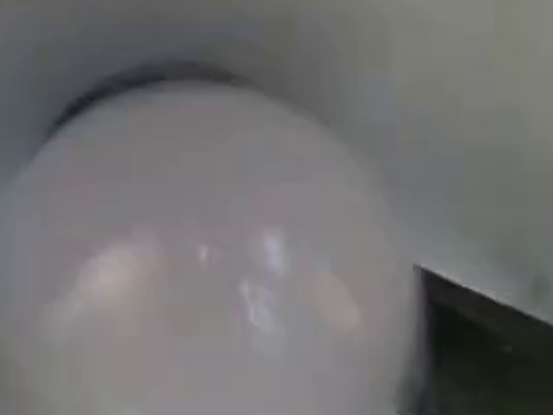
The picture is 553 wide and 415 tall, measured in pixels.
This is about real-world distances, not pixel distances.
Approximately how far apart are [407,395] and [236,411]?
0.025 m

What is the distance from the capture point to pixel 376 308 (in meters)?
0.096

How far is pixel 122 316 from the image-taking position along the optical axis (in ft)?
0.285

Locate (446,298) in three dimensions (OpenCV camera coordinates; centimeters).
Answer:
(2.2, 1.2, 9.8)

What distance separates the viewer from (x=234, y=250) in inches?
3.47

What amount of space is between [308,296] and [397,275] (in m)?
0.015

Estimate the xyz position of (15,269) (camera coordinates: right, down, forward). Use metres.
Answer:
(-0.036, 0.009, 0.088)

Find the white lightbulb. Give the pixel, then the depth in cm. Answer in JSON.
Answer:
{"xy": [192, 283], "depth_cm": 8.7}

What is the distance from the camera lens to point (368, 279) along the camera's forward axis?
3.78 inches

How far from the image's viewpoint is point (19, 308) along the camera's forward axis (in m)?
0.086

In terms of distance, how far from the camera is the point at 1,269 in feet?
0.293

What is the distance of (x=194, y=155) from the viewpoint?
0.091 meters

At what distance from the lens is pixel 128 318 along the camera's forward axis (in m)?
0.087
